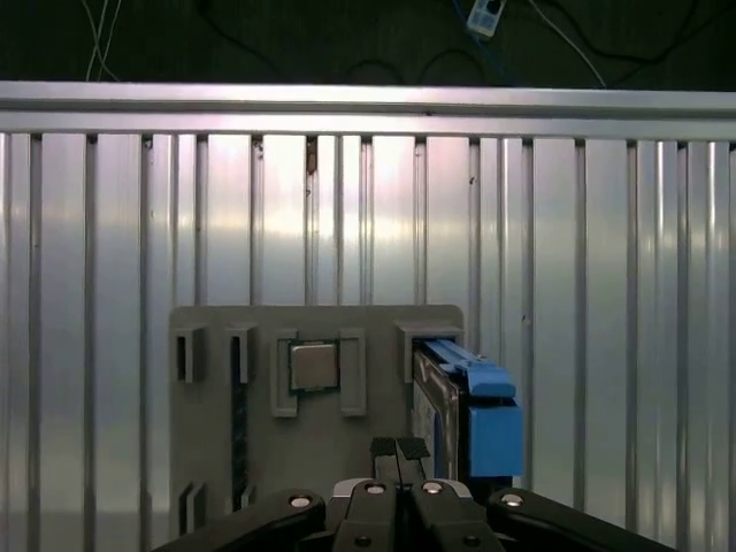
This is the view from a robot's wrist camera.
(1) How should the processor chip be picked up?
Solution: Gently, by its edges.
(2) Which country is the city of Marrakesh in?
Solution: Morocco
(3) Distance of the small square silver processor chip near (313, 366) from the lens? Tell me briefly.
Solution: Around 31.2 cm.
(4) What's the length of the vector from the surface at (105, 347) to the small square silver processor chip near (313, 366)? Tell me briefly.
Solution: Best guess: 15.3 cm.
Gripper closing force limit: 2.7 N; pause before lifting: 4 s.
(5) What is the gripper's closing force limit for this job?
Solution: The closing force limit is 2.7 N.
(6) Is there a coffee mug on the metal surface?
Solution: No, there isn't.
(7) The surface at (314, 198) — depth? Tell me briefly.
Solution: About 33.6 cm.
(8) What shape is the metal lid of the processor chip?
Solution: It is roughly square with slightly rounded corners.
